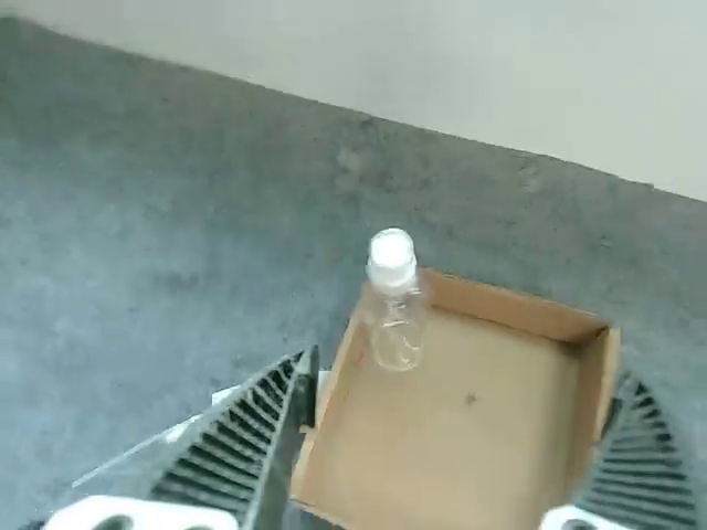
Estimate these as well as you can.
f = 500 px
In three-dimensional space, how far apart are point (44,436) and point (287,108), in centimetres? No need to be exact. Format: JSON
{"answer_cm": 32}

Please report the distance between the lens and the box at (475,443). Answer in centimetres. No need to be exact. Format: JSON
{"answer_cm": 31}

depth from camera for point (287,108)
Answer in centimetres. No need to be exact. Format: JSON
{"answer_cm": 45}

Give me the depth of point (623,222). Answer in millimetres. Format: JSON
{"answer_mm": 370}

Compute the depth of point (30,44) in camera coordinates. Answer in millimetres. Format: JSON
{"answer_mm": 522}

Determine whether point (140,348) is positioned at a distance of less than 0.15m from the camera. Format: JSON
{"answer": false}

